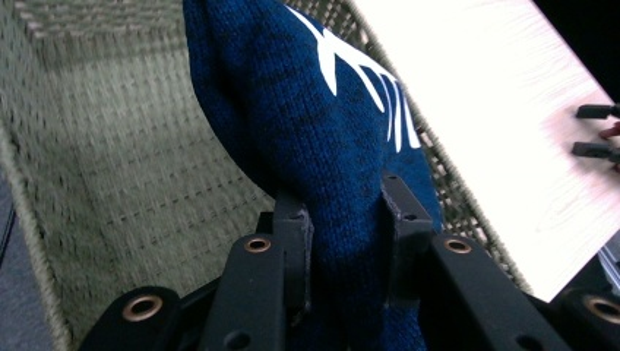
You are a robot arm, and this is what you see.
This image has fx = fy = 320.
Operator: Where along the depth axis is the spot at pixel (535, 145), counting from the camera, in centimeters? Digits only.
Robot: 47.1
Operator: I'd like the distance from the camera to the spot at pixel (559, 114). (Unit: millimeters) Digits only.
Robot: 517
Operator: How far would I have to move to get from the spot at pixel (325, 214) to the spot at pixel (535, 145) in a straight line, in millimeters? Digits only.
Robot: 512
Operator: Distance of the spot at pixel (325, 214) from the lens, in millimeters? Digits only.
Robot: 86
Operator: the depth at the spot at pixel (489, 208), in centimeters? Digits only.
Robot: 39.9
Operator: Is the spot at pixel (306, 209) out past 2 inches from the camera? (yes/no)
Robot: Yes.
